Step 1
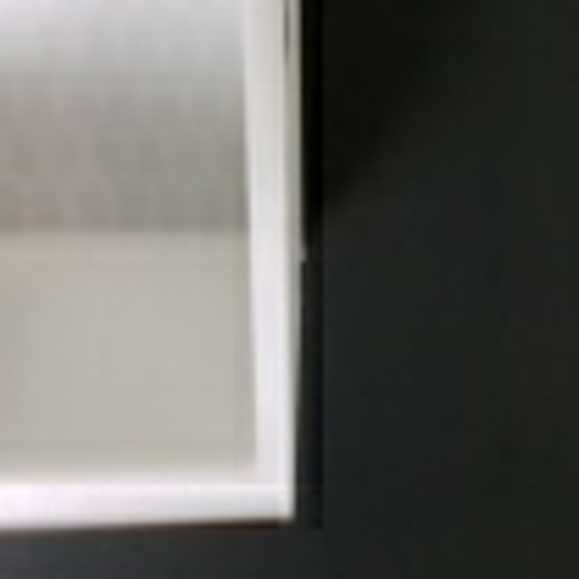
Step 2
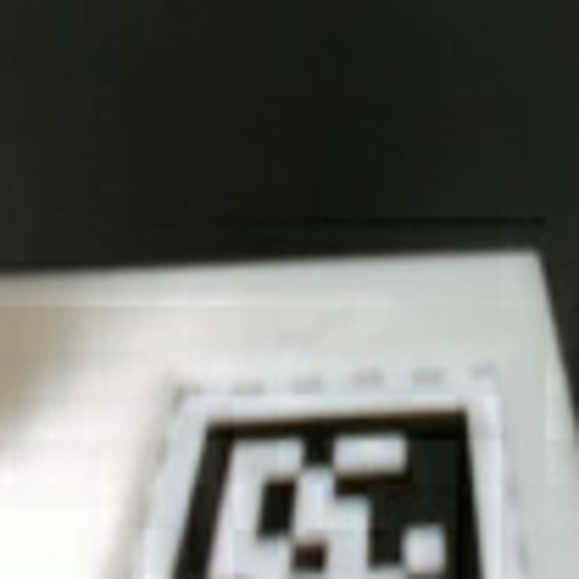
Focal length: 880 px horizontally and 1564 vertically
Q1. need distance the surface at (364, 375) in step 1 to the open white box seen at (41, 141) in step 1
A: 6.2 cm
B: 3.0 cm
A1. A

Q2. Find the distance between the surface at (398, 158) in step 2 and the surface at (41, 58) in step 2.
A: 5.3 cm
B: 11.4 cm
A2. A

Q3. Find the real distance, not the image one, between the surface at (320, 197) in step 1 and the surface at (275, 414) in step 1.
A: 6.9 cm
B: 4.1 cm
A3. B

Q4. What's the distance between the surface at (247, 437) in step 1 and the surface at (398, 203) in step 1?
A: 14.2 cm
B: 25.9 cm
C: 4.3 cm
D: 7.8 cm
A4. C

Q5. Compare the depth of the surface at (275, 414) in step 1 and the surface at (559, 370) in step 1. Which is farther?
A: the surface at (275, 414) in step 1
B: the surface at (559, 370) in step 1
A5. B

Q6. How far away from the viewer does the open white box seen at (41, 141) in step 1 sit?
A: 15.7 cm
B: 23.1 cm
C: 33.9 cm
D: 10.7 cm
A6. A

